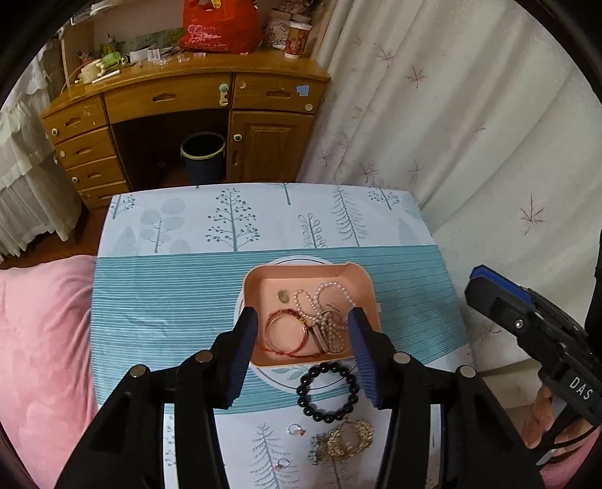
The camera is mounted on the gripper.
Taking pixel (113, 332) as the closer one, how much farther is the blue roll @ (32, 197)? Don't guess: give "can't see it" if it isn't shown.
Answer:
can't see it
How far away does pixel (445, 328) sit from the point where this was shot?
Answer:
Approximately 0.365 metres.
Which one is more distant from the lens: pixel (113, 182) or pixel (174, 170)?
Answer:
Pixel (174, 170).
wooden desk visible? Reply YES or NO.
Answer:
YES.
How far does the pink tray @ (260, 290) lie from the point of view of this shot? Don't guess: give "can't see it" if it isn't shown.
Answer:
Approximately 0.319 metres.
